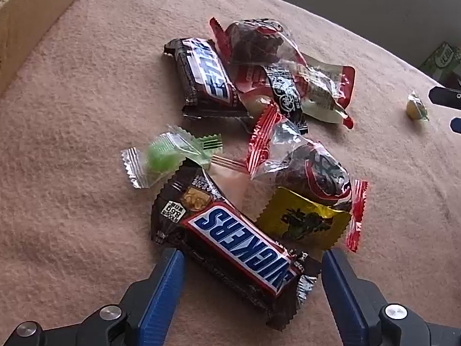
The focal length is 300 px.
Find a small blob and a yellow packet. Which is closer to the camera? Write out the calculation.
Small blob: at (416, 107), depth ≈ 29.7 cm
Yellow packet: at (301, 222), depth ≈ 15.3 cm
Depths: 15.3 < 29.7
Closer: yellow packet
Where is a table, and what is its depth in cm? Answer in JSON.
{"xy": [53, 242], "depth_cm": 10.6}
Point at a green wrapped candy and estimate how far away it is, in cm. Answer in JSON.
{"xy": [163, 158], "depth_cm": 13.9}
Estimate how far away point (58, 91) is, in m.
0.14
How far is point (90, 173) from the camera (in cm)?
13.0
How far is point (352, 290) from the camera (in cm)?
8.5
